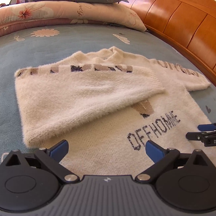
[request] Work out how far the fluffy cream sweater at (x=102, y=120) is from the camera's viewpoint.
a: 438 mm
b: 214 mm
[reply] b
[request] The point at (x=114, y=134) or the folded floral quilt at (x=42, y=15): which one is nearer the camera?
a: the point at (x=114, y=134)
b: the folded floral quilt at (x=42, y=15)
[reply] a
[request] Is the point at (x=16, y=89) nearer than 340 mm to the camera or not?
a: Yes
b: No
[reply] a
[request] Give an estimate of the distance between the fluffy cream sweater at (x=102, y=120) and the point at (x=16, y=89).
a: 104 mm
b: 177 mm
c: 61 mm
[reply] b
